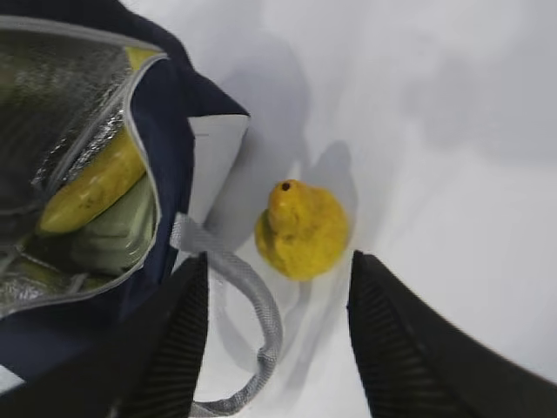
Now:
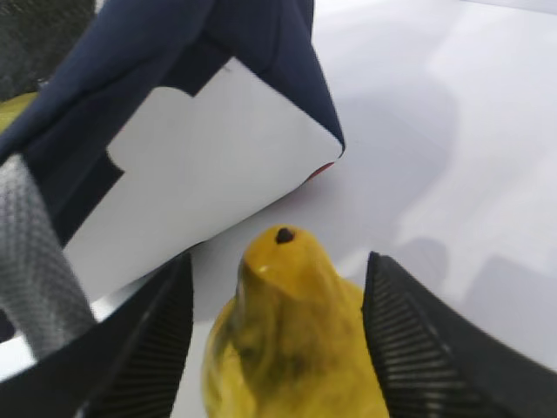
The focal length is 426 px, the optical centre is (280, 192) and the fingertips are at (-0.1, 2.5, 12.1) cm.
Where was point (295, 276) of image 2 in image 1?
[298, 200]
